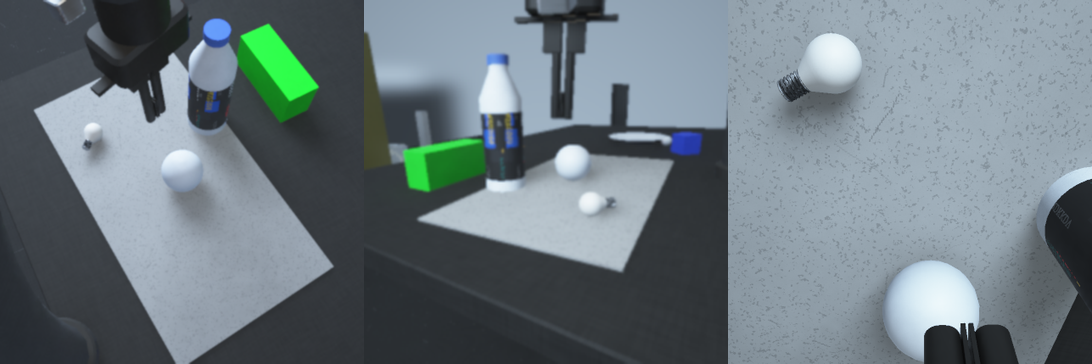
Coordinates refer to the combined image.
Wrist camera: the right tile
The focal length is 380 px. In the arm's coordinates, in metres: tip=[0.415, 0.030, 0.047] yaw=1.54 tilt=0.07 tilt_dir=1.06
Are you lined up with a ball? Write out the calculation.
Ball: at (927, 304)
Spot straight below the gripper: (937, 205)
Offset right in the picture ≈ -0.010 m
Offset up in the picture ≈ -0.033 m
Picture right, in the arm's axes = (cos(yaw), sin(yaw)) = (cos(1.54), sin(1.54)) = (0.031, 1.000)
Picture up, in the arm's axes = (-sin(yaw), cos(yaw)) = (-1.000, 0.031)
Move = offset right × picture right + offset up × picture up = -0.010 × (0.031, 1.000) + (-0.033) × (-1.000, 0.031) = (0.033, -0.011) m
Goal = tip + move = (0.415, 0.030) + (0.033, -0.011) = (0.448, 0.019) m
Length of the move = √(0.033² + (-0.011)²) = 0.035 m
Lined up (within 0.02 m)? 0.035 ≥ 0.02, so no
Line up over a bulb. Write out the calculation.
Bulb: at (824, 68)
Spot straight below the gripper: (937, 205)
Offset right in the picture ≈ -0.052 m
Offset up in the picture ≈ 0.084 m
Picture right, in the arm's axes = (cos(yaw), sin(yaw)) = (cos(1.54), sin(1.54)) = (0.031, 1.000)
Picture up, in the arm's axes = (-sin(yaw), cos(yaw)) = (-1.000, 0.031)
Move = offset right × picture right + offset up × picture up = -0.052 × (0.031, 1.000) + 0.084 × (-1.000, 0.031) = (-0.086, -0.049) m
Goal = tip + move = (0.415, 0.030) + (-0.086, -0.049) = (0.329, -0.019) m
Length of the move = √((-0.086)² + (-0.049)²) = 0.099 m
Lined up before the move (within 0.02 m)? 0.099 ≥ 0.02, so no
